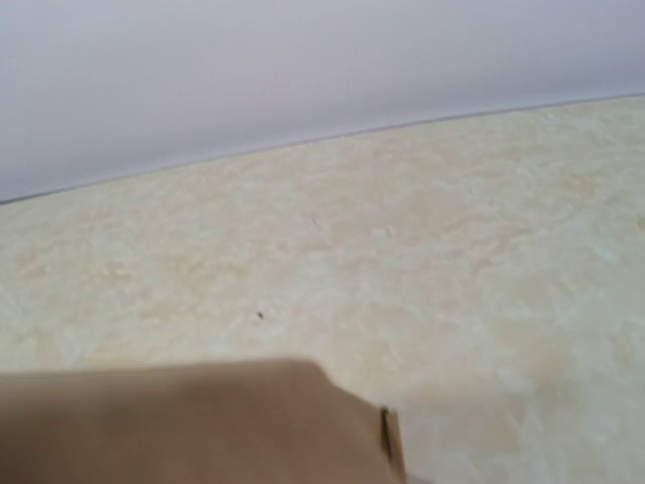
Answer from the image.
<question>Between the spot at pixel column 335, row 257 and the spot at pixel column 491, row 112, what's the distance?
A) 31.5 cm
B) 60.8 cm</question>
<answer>A)</answer>
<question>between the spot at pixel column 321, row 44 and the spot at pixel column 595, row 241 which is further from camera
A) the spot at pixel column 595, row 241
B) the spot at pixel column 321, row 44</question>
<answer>B)</answer>
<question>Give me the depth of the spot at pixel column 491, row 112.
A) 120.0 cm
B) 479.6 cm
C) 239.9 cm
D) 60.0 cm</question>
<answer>D)</answer>
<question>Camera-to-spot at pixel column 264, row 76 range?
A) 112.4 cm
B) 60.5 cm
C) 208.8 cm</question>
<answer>B)</answer>
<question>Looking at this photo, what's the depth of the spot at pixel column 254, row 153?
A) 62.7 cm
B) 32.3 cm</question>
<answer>A)</answer>
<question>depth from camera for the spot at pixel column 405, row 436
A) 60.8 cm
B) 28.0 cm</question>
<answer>B)</answer>
